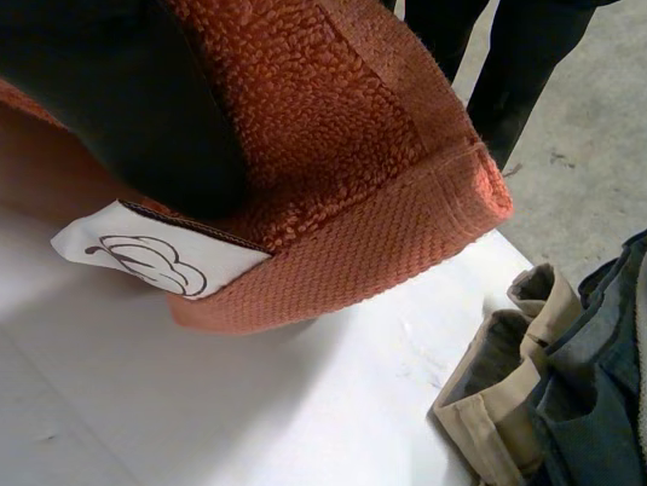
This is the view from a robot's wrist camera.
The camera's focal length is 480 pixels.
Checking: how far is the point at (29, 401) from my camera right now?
About 12 cm.

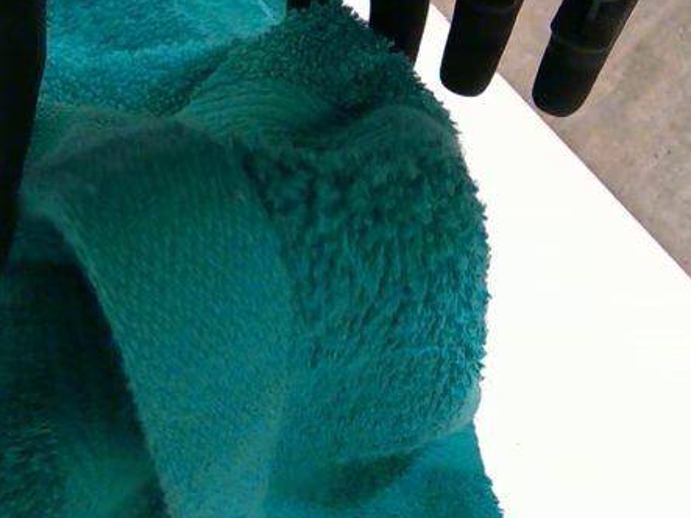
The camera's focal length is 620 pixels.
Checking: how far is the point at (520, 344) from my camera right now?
About 30 cm.

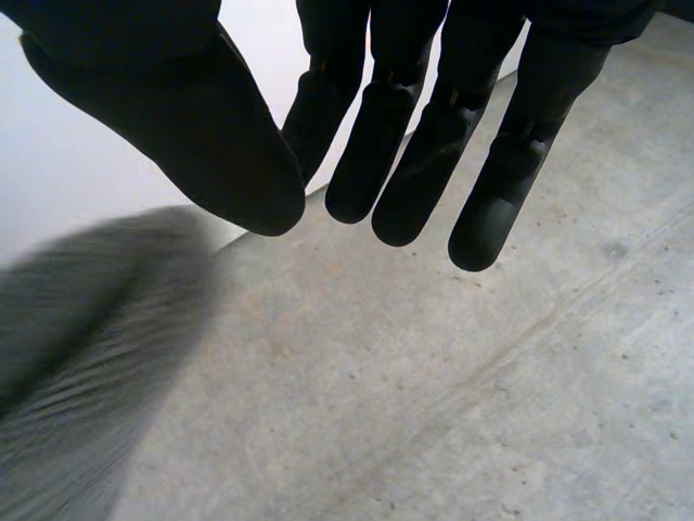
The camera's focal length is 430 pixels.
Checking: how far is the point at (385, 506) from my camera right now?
About 67 cm.

